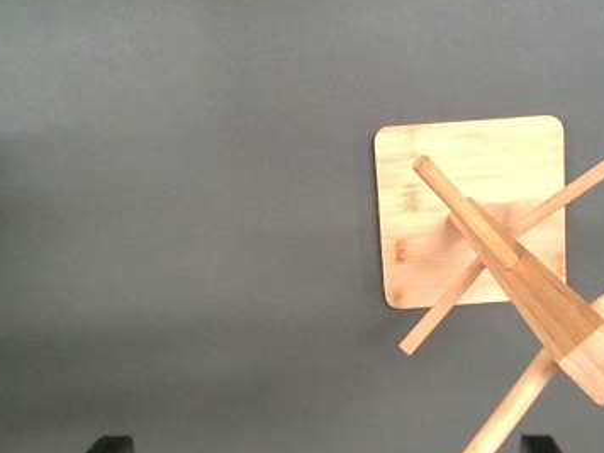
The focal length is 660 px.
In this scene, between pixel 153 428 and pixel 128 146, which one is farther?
pixel 153 428

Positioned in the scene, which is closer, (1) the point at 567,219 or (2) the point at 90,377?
(1) the point at 567,219

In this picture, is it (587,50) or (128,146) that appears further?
(128,146)

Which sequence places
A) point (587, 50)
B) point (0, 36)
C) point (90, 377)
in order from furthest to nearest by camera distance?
point (90, 377), point (0, 36), point (587, 50)

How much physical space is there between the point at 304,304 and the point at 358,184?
0.392ft

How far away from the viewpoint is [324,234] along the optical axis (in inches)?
22.95

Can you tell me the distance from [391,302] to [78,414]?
0.312 metres

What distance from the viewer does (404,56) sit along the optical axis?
0.550 m

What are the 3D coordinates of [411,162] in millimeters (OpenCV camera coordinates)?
(94, -55, 552)

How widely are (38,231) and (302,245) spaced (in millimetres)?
237

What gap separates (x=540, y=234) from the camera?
0.553 m

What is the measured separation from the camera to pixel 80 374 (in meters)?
0.626

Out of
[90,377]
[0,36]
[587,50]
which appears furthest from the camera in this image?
[90,377]

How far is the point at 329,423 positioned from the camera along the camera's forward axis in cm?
61.4

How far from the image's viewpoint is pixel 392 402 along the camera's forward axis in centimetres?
60.5

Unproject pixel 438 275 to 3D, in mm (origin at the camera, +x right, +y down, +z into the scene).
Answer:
(120, 43, 568)

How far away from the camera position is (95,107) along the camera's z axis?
58.1 centimetres

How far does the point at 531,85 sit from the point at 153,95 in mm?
324

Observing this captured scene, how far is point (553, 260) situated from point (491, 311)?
7.2 centimetres

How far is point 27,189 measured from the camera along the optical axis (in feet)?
1.966

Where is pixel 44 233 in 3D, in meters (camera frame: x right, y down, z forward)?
(-0.227, 0.006, 0.605)

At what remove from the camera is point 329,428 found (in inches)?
24.21

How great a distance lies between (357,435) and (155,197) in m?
0.286
